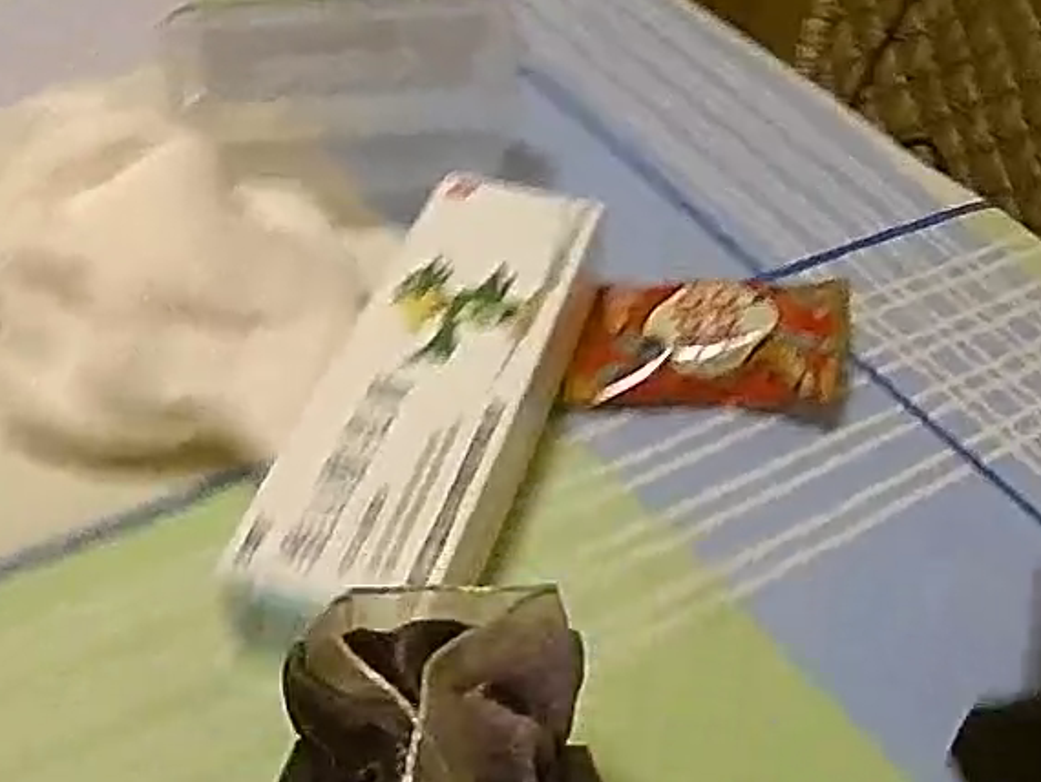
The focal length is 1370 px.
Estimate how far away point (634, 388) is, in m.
0.30
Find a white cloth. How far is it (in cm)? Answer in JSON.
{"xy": [154, 302], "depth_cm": 26.4}
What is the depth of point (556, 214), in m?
0.30
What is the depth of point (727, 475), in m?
0.29
